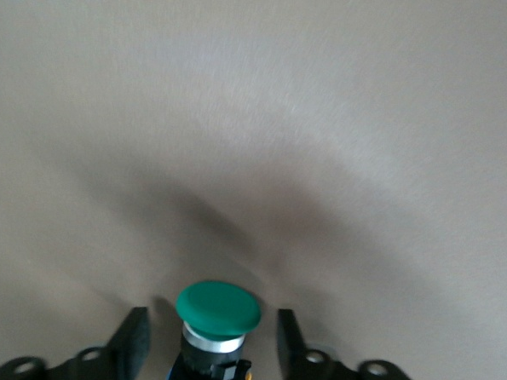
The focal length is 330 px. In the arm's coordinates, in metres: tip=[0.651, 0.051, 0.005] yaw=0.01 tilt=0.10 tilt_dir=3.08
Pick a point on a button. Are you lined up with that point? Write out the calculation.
Button: at (217, 319)
Going straight down, the gripper lands at: (214, 326)
Error right in the picture ≈ 0.005 m
Error up in the picture ≈ 0.012 m
Picture right, in the arm's axes = (cos(yaw), sin(yaw)) = (cos(0.01), sin(0.01)) = (1.000, 0.010)
Picture up, in the arm's axes = (-sin(yaw), cos(yaw)) = (-0.010, 1.000)
Move = error right · picture right + error up · picture up = 0.005 · (1.000, 0.010) + 0.012 · (-0.010, 1.000) = (0.005, 0.012) m
Goal = tip + move = (0.651, 0.051) + (0.005, 0.012) = (0.656, 0.063) m
Distance to move = √(0.005² + 0.012²) = 0.013 m
Lined up (within 0.02 m)? 0.013 < 0.02, so yes
